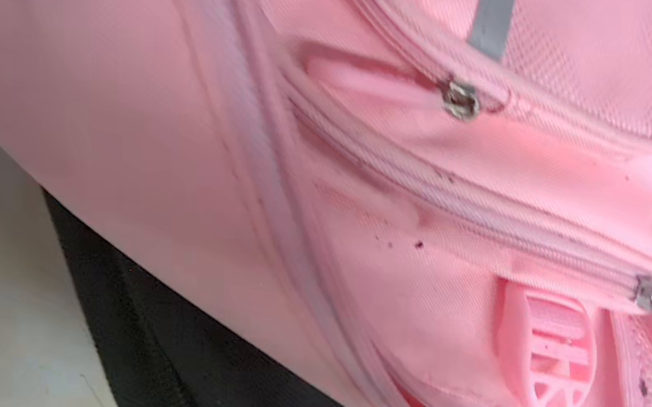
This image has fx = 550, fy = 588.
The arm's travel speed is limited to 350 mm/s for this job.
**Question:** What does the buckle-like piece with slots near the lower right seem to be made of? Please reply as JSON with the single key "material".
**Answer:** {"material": "plastic"}

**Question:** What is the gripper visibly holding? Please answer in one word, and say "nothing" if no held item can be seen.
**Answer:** Nothing

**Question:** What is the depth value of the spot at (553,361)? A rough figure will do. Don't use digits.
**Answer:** fourteen centimetres

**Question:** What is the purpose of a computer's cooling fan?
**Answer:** A cooling fan moves air through the computer to carry heat away from its components.

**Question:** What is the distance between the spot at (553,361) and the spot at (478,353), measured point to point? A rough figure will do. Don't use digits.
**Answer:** two centimetres

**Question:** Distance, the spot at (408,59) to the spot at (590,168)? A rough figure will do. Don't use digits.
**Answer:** six centimetres

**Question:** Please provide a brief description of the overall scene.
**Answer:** The photo is a close view of a pink fabric item, apparently a bag or backpack, with curved zippers and several small dark marks. Dark material and a pale surface are visible at the lower left.

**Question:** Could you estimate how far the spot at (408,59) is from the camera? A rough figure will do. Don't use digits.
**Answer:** fourteen centimetres

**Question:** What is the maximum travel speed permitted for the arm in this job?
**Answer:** The maximum permitted travel speed is 350 mm/s.

